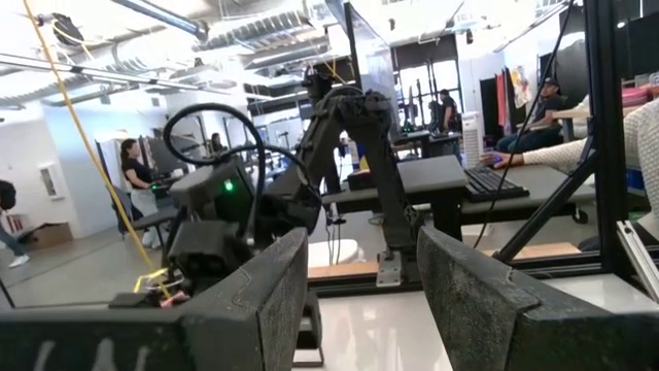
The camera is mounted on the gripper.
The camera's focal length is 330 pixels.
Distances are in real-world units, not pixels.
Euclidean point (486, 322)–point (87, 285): 13.0 ft.
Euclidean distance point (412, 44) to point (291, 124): 6.9 ft.
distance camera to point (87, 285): 10.2 ft.
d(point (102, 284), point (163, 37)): 9.7 ft.
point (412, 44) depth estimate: 15.7 ft.
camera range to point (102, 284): 10.1 ft.
